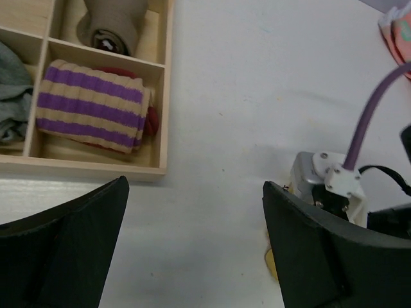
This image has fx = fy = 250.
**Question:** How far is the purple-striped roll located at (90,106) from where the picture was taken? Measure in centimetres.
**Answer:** Roughly 20.9 centimetres from the viewpoint.

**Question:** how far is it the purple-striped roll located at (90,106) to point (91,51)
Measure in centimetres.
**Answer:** Best guess: 6.1 centimetres.

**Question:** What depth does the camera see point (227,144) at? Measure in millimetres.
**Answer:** Approximately 327 millimetres.

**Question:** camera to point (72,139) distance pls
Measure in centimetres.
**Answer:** It's roughly 22.4 centimetres from the lens.

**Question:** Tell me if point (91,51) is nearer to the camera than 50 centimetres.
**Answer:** Yes.

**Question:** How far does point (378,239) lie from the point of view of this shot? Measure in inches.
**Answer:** About 2.8 inches from the camera.

